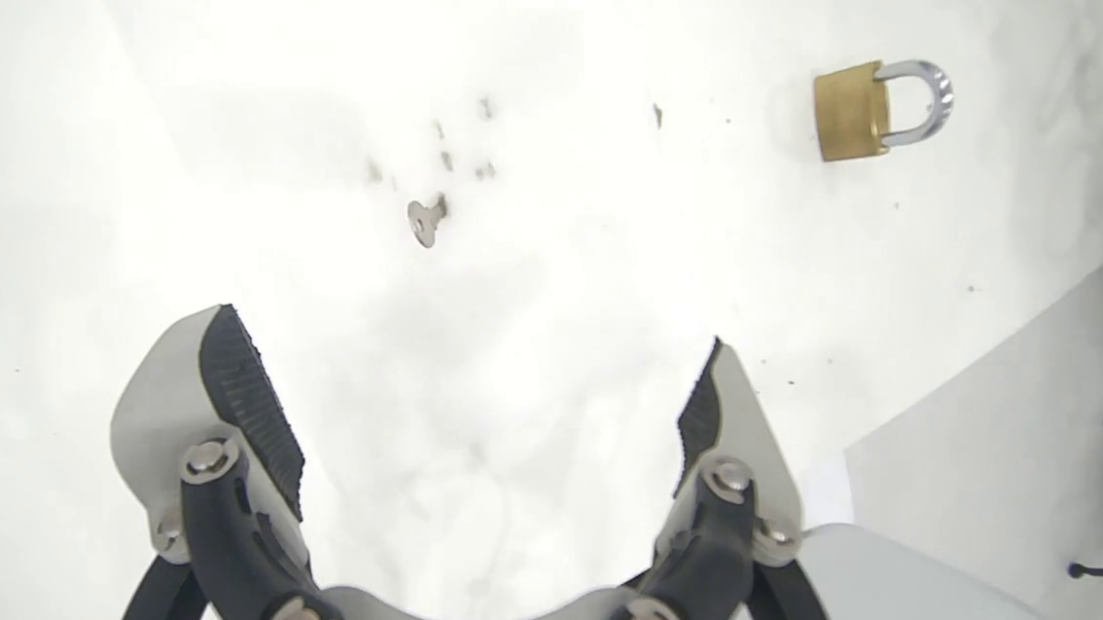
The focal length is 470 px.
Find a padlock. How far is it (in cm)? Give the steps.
Location: (853, 106)
Edge pixels: (816, 119), (953, 92)
Apparent size = √((953 - 816)² + (119 - 92)²) = 140 px
Actual size ≈ 5.9 cm
Depth = focal length · actual size / apparent size = 470 · 5.9 / 140 = 19.8 cm
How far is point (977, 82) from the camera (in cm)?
26.0
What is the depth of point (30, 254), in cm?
17.6
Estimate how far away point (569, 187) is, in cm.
21.9
